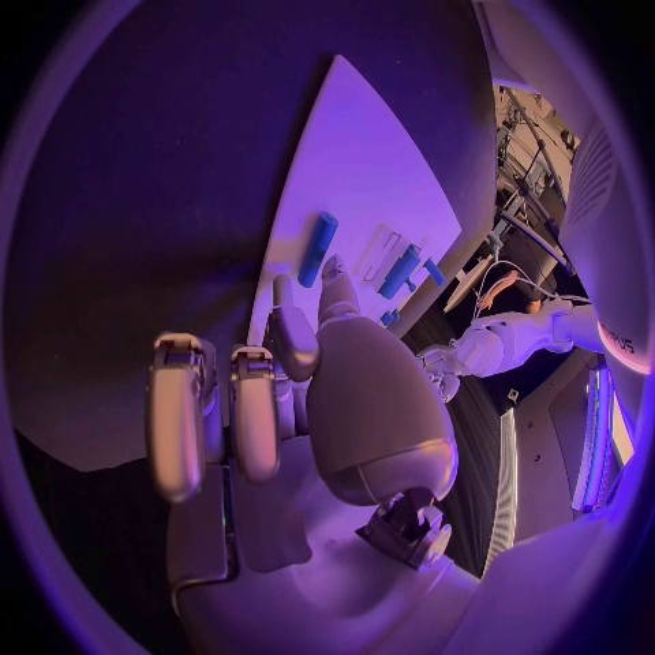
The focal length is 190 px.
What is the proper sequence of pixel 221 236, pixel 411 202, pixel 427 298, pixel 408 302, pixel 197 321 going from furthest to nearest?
pixel 427 298 > pixel 408 302 > pixel 411 202 > pixel 197 321 > pixel 221 236

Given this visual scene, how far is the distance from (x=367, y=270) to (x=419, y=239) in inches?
4.19

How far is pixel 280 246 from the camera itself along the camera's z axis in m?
0.124

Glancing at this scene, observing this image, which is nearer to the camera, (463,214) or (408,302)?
(463,214)

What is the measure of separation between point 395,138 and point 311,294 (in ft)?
0.449

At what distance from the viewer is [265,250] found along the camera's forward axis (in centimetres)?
12.4

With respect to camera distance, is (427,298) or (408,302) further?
(427,298)

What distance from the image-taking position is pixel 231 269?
0.118 metres

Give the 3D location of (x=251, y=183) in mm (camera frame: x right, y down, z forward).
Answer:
(-40, -65, 88)

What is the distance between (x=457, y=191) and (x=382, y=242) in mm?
171

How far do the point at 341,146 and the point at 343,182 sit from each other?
21mm

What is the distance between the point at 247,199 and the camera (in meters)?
0.093

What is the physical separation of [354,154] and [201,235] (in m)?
0.107

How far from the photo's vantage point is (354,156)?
10.4 centimetres

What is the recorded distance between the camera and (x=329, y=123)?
0.081 meters

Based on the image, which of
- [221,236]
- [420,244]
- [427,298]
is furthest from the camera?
[427,298]

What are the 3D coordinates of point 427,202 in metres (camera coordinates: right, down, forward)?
(0.127, -0.120, 0.182)

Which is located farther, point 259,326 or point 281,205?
point 259,326

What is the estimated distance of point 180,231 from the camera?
80 mm

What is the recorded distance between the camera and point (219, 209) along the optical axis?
3.42 inches

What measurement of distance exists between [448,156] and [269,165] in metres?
0.199

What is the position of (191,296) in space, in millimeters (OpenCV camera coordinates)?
(-95, -17, 112)

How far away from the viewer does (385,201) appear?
148 millimetres
